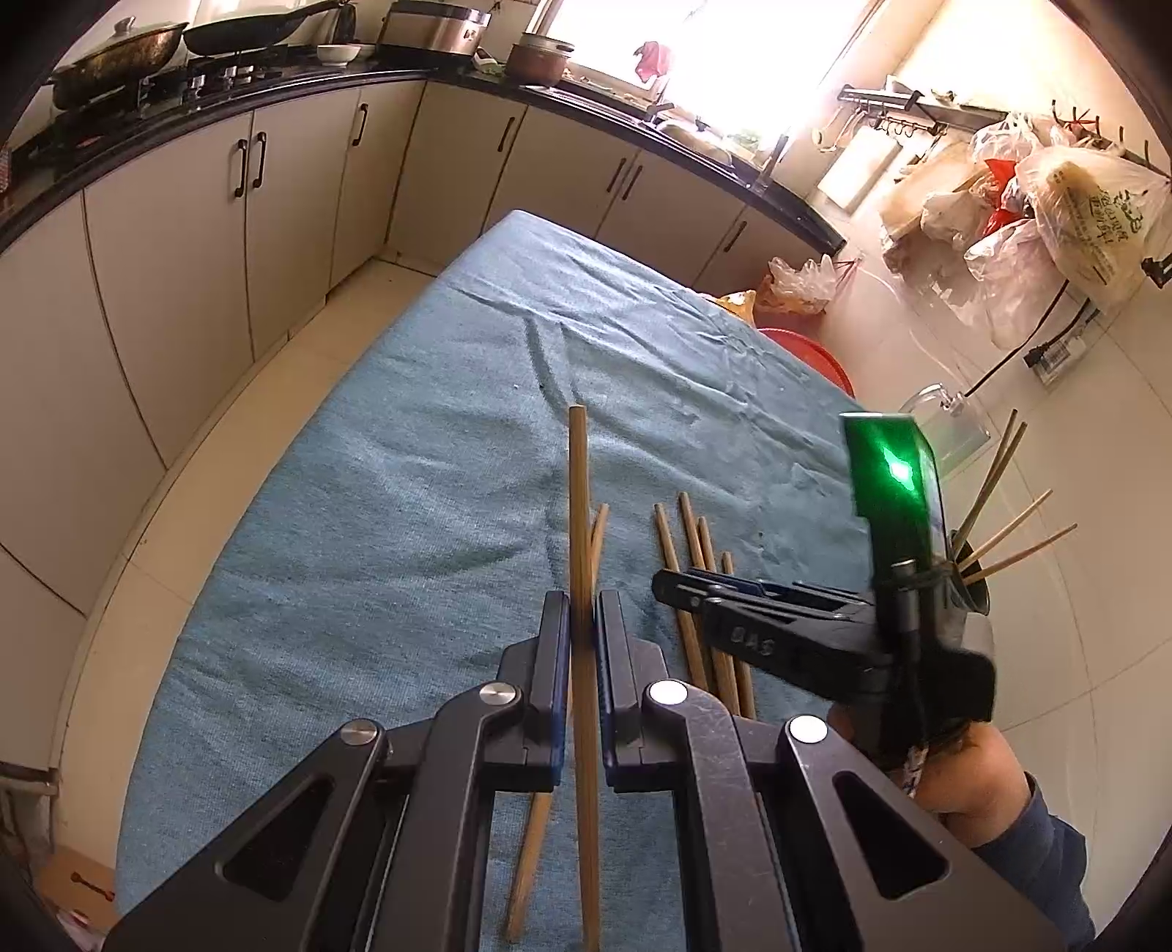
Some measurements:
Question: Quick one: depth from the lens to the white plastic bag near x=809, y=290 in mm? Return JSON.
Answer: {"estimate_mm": 1079}

